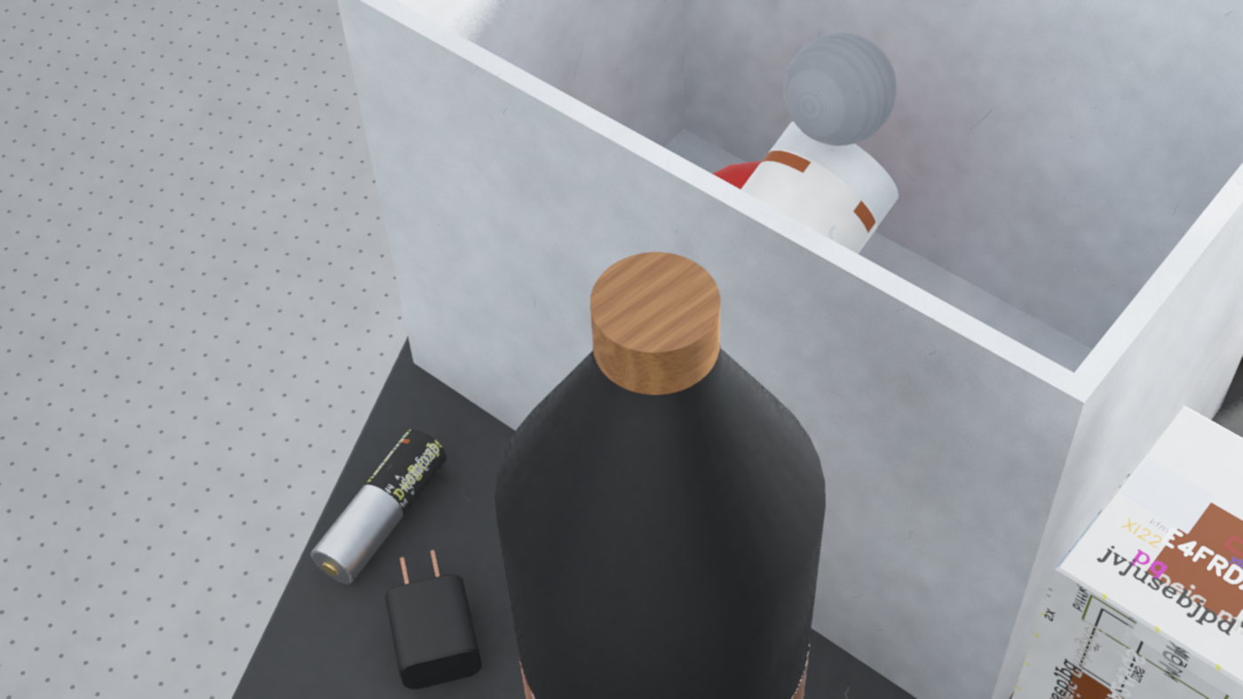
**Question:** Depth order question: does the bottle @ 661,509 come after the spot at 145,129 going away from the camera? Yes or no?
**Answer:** no

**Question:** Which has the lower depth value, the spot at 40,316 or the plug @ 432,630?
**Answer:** the plug @ 432,630

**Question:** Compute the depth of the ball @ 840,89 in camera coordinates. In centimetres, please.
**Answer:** 62cm

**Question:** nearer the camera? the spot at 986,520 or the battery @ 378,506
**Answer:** the spot at 986,520

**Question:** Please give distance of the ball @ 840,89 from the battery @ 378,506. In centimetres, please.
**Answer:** 26cm

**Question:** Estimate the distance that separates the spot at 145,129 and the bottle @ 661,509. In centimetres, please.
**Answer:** 179cm

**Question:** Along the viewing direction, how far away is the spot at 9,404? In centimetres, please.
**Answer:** 181cm

